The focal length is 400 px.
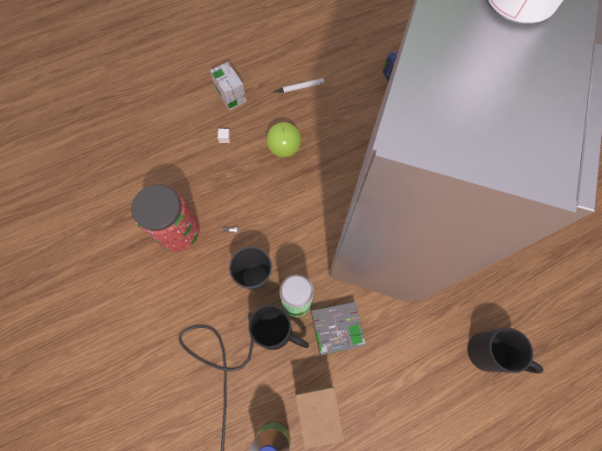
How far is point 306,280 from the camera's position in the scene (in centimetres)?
61.9

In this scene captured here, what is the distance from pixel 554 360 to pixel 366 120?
595 mm

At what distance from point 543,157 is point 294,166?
564mm

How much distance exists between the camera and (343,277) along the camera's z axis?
2.376 ft

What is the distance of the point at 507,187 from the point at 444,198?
51 mm

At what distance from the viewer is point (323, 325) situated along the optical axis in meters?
0.70

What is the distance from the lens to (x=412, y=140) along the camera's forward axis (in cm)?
32.2

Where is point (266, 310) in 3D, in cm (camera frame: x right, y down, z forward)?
(-6.0, 14.8, 68.5)

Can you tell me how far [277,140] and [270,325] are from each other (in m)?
0.36

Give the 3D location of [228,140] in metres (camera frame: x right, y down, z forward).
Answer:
(-0.153, -0.181, 0.840)

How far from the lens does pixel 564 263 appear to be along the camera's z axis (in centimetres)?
77.1

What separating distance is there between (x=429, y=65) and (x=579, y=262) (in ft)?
2.11

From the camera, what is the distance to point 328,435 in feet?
1.90

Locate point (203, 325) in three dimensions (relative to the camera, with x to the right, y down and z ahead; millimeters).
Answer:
(-179, 184, 720)

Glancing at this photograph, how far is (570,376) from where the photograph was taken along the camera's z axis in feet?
2.30

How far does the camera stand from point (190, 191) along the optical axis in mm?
815

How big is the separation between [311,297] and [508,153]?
37.2 centimetres

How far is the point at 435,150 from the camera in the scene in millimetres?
319
